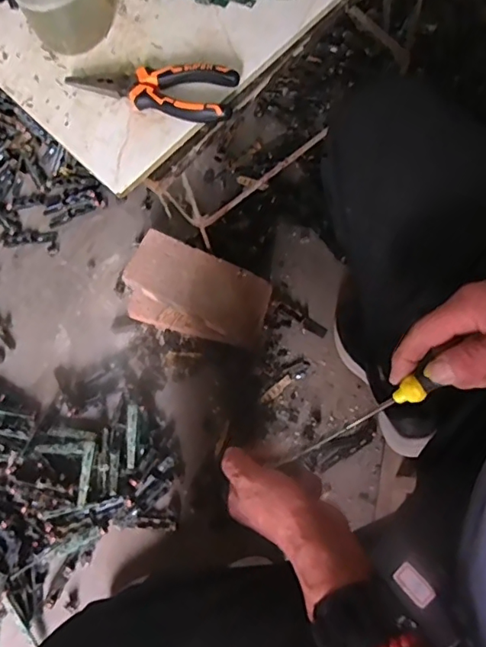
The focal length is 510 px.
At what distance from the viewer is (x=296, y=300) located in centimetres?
86.1

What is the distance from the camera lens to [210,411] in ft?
2.678

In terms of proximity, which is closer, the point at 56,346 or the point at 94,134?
the point at 94,134

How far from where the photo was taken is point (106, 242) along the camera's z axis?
904 millimetres

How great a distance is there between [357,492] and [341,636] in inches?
18.36

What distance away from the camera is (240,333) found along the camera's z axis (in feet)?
2.540

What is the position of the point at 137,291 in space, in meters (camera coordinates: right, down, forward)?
(-0.171, -0.052, 0.830)

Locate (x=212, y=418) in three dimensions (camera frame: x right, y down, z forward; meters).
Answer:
(-0.049, 0.152, 0.814)

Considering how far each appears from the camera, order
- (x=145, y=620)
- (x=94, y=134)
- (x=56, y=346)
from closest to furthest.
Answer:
(x=145, y=620) < (x=94, y=134) < (x=56, y=346)

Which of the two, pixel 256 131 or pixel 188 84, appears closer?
pixel 188 84

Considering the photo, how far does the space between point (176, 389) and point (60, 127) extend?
45.5cm

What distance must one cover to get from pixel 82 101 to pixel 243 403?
1.673ft

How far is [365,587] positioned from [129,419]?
542mm

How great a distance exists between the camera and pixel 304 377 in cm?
82.2

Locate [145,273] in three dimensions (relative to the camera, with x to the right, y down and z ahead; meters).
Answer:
(-0.152, -0.078, 0.796)

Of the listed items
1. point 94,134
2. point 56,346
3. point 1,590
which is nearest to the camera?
point 94,134

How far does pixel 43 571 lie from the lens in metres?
0.754

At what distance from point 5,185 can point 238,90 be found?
25.21 inches

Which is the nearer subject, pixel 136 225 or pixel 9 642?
pixel 9 642

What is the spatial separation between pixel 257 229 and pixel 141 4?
43.6 centimetres

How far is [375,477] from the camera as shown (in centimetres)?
76.5

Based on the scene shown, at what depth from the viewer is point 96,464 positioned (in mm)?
775

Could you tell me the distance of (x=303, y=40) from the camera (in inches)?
19.14
